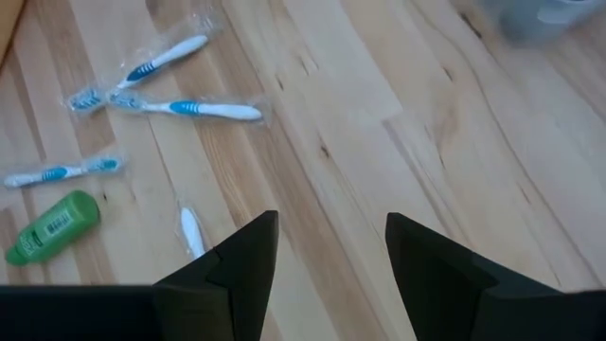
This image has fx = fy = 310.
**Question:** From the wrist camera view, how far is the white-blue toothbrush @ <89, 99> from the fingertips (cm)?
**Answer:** 32.8

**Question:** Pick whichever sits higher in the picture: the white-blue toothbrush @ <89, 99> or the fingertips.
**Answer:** the white-blue toothbrush @ <89, 99>

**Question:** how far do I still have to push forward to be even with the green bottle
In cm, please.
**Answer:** 16.0

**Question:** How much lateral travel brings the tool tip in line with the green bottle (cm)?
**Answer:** left: 23.2

